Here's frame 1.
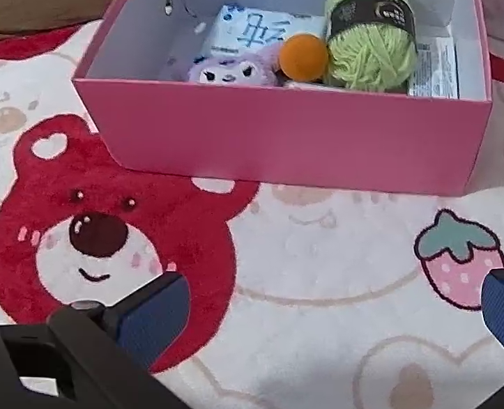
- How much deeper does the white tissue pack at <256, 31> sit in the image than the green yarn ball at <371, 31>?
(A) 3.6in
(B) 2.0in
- (A)
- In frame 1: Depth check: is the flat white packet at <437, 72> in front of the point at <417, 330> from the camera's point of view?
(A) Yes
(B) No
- (B)
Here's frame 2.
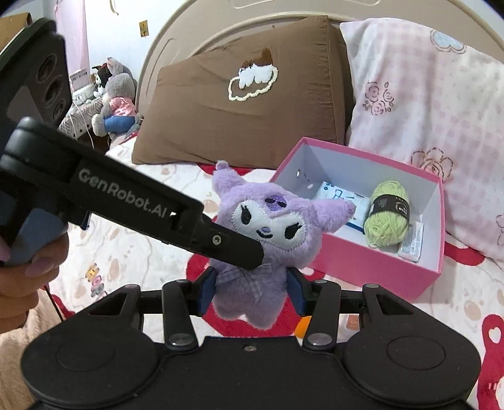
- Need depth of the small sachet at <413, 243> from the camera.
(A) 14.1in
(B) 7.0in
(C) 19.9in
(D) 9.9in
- (A)
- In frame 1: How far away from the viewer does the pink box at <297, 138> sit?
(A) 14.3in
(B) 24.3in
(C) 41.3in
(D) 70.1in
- (A)
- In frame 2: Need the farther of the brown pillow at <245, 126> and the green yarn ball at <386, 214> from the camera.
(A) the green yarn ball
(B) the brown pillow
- (B)
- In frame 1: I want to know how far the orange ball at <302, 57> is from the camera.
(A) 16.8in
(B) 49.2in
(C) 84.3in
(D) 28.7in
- (A)
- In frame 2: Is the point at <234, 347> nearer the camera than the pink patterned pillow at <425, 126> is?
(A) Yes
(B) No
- (A)
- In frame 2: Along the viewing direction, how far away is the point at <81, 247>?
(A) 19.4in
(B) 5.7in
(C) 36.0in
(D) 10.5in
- (A)
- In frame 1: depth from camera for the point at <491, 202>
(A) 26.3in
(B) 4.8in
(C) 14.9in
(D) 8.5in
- (C)
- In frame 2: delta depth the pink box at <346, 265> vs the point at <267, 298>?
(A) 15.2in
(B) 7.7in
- (B)
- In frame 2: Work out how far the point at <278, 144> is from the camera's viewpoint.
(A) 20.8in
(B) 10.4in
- (A)
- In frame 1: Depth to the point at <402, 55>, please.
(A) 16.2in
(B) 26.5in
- (A)
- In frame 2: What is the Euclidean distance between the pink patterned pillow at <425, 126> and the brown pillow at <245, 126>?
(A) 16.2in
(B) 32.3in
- (A)
